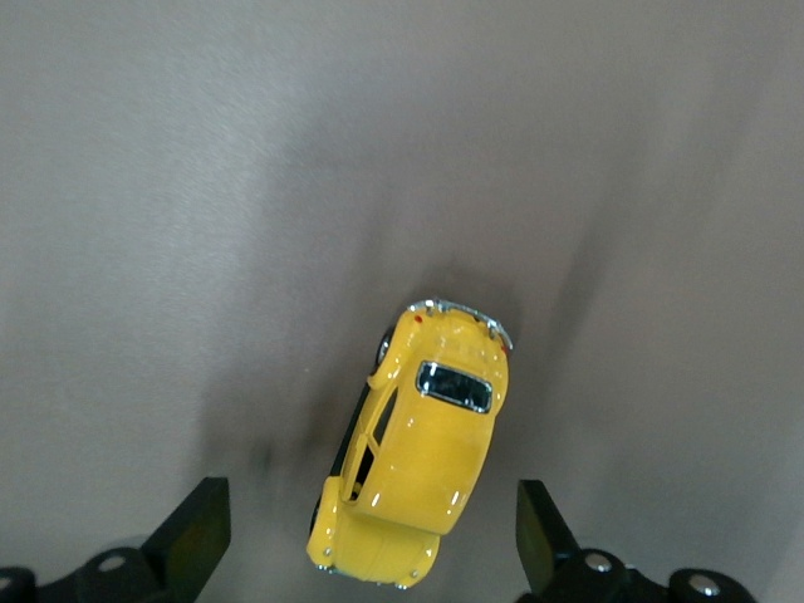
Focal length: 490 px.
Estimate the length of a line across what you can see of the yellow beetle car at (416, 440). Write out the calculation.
Physical size ≈ 10.2 cm
Endpoints: (360, 579), (470, 308)
Size in pixels = √((470 - 360)² + (579 - 308)²) = 292 px
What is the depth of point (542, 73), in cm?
16.9
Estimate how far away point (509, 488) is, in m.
0.20
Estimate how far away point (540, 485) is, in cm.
14.7
